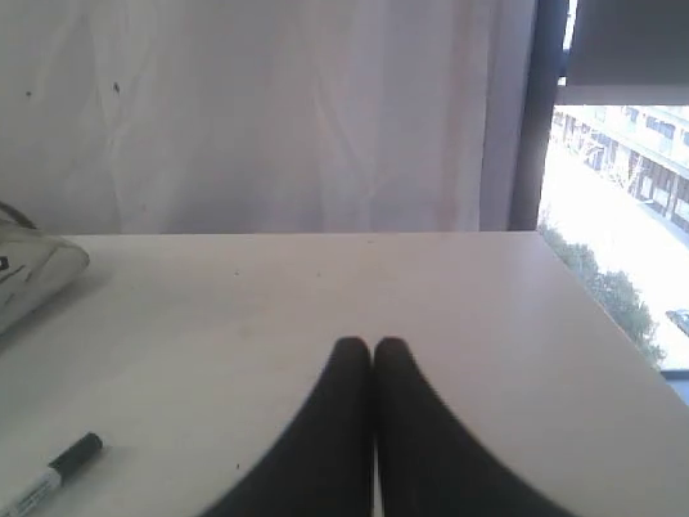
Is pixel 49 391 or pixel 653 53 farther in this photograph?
pixel 653 53

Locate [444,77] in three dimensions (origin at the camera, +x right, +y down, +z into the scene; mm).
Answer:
(122, -222, 768)

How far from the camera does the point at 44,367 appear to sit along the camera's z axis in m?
0.513

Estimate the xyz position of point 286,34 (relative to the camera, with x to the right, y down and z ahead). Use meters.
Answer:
(-0.068, -0.259, 0.727)

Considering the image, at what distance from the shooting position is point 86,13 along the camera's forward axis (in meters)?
0.701

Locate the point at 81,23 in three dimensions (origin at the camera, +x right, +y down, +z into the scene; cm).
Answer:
(-29.2, -26.1, 70.5)

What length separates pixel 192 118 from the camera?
0.758 meters

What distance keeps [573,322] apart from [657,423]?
0.473ft

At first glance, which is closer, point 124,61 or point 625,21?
point 124,61

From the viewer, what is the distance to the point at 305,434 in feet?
0.280

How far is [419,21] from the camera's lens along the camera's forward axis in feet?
2.421

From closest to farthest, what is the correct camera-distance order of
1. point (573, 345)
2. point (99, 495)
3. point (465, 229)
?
1. point (99, 495)
2. point (573, 345)
3. point (465, 229)

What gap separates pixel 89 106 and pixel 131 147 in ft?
0.212

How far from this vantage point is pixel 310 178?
80.0cm

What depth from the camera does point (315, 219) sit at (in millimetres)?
824

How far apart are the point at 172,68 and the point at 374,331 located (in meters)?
0.398

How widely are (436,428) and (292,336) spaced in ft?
1.567

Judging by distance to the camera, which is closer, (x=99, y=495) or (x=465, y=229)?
(x=99, y=495)

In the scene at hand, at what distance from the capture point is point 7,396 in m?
0.478

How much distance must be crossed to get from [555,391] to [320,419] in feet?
1.435

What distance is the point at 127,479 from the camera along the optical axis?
403 mm

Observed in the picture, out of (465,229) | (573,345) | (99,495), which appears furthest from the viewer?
(465,229)

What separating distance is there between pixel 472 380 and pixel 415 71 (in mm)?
416
